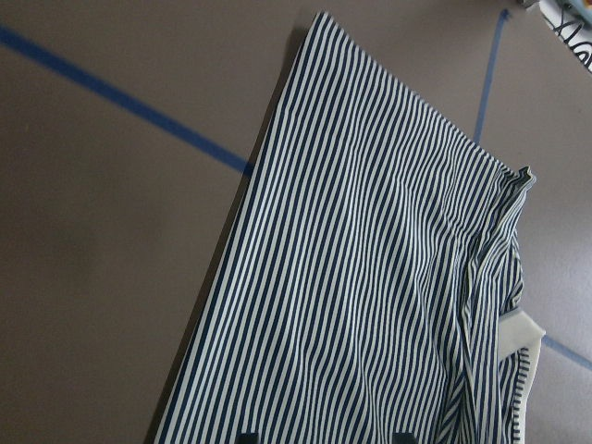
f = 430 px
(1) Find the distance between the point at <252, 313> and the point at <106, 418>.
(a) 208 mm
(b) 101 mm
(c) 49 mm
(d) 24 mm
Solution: b
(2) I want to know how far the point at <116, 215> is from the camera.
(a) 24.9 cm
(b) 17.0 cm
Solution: a
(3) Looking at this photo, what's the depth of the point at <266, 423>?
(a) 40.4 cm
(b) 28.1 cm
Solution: b
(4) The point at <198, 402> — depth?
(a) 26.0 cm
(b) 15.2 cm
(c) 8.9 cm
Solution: a
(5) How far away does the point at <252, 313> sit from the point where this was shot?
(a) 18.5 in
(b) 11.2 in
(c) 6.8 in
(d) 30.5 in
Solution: b
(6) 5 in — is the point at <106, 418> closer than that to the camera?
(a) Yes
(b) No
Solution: b
